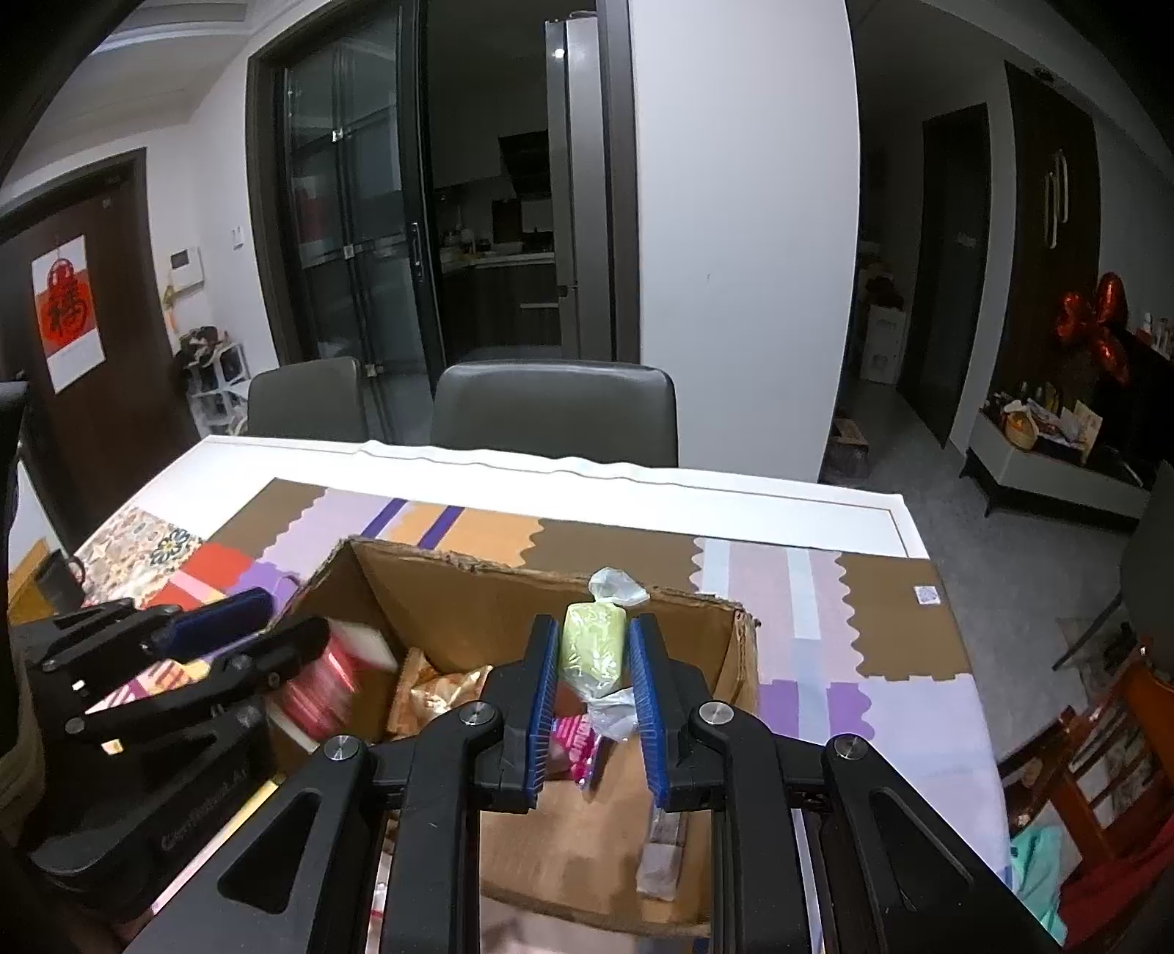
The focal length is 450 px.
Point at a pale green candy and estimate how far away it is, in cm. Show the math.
Pixel: (593, 630)
Edge pixels: (587, 699), (596, 601)
Size in the image = √((596 - 587)² + (699 - 601)²) = 98 px
Real size ≈ 2.7 cm
Depth = focal length · real size / size in the image = 450 · 2.7 / 98 = 12.4 cm
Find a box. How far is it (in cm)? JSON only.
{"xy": [564, 859], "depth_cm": 21.2}
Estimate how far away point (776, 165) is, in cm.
83.4
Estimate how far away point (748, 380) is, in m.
1.212
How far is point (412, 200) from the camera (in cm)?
116.4
